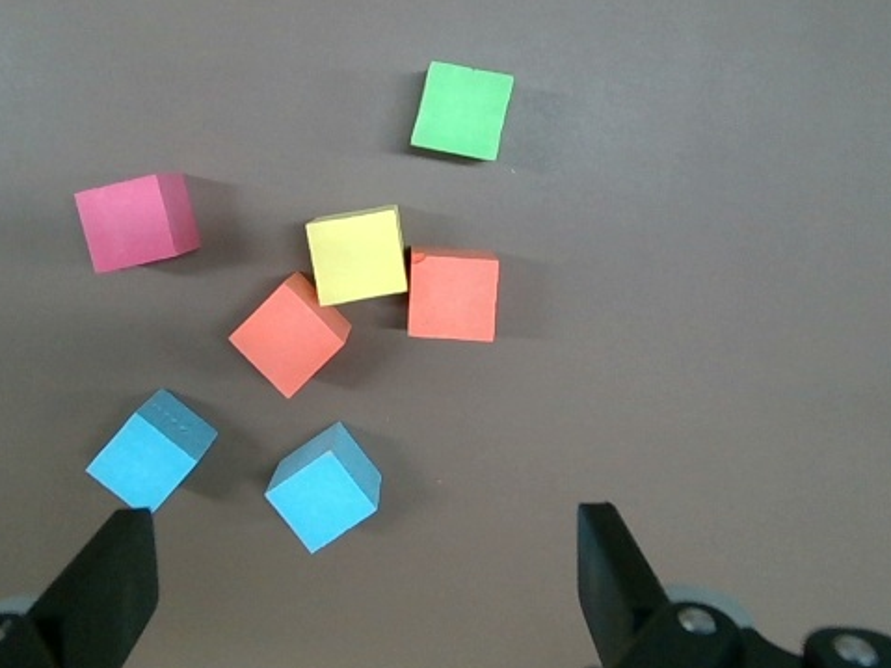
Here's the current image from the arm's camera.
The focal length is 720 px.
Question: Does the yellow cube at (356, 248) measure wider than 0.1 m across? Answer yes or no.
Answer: No

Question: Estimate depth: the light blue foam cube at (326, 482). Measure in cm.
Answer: About 52.9 cm

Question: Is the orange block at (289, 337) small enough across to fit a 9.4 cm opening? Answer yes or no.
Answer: Yes

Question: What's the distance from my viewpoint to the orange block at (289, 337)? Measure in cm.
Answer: About 51.4 cm

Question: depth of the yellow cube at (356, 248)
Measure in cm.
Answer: About 50.4 cm

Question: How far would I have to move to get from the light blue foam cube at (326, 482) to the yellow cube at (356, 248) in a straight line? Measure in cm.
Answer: About 17.6 cm

